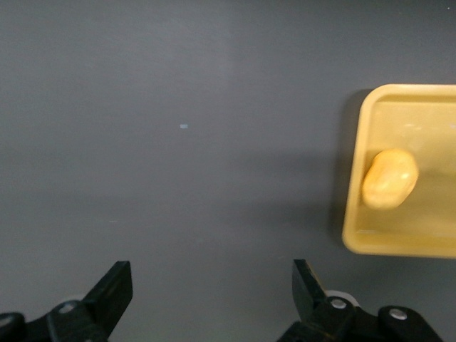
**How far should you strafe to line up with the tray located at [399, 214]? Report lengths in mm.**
289 mm to the right

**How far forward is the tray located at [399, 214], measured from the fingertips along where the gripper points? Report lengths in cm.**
about 29 cm

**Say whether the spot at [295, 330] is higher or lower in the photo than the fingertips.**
lower

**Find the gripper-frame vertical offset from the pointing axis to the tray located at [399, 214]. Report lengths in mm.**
30 mm down

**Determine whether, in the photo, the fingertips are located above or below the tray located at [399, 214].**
below

